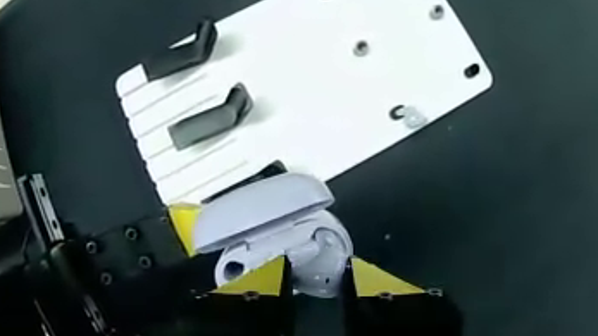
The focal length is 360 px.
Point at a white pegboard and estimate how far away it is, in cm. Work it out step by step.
Pixel: (364, 42)
Opposite edges: (260, 4), (344, 172)
Span in pixels = sqrt((344 - 260)^2 + (172 - 4)^2) = 188 px
Actual span: about 15.8 cm
Distance from the camera = focal length * actual span / span in pixels = 360 * 15.8 / 188 = 30.3 cm
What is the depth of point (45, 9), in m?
0.298
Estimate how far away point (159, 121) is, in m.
0.280
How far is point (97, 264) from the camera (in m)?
0.120
